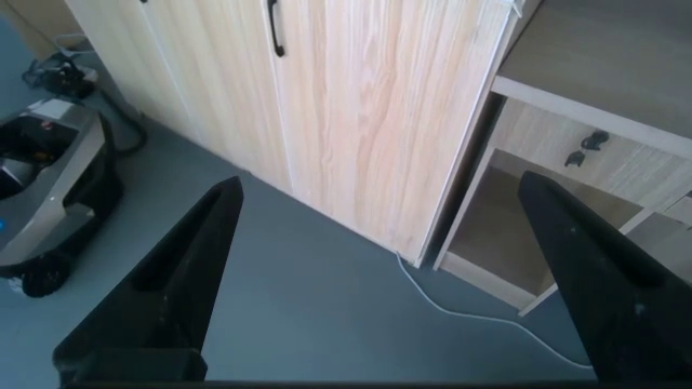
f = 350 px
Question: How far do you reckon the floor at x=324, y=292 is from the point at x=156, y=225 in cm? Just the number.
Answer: 53.9

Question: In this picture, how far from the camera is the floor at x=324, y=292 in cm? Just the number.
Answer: 99.9

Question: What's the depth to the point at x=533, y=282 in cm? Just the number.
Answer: 91.3

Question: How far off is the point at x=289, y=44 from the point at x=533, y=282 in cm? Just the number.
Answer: 80.4

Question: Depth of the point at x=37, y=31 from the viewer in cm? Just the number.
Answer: 129.6

